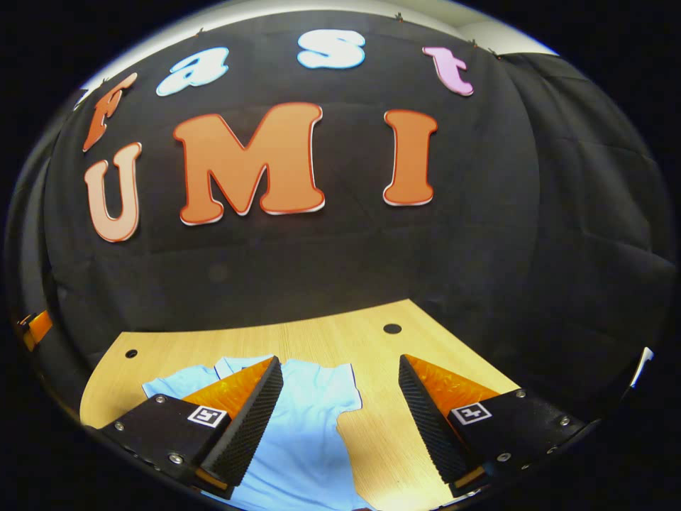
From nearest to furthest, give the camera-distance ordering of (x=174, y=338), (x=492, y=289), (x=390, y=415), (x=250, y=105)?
(x=390, y=415)
(x=250, y=105)
(x=174, y=338)
(x=492, y=289)

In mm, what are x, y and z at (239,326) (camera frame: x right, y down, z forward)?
(-312, 246, 622)

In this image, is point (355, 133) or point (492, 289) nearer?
point (355, 133)

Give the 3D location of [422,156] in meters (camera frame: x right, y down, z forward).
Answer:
(0.227, -0.311, 0.545)

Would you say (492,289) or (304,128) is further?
(492,289)

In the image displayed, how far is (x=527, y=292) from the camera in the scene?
548 mm

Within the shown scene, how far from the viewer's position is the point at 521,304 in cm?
56.4

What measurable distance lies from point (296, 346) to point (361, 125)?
659 millimetres

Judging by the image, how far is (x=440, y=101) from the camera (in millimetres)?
482

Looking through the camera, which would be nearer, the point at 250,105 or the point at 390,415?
the point at 390,415

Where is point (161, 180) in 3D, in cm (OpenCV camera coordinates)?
(-43.4, -21.2, 39.7)

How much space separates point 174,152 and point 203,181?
0.127 metres

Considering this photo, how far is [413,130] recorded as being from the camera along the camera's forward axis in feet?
1.667

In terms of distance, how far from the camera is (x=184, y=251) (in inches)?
19.20

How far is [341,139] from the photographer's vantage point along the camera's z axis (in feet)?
1.582

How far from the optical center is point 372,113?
46.7cm

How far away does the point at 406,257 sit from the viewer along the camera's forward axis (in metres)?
0.672

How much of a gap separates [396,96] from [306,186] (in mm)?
384

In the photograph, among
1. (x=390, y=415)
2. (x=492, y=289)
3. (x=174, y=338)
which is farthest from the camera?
(x=492, y=289)

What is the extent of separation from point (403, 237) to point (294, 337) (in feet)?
1.471

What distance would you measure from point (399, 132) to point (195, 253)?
64.1 cm

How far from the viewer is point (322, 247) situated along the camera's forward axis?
0.591 meters

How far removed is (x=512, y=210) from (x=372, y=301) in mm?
586
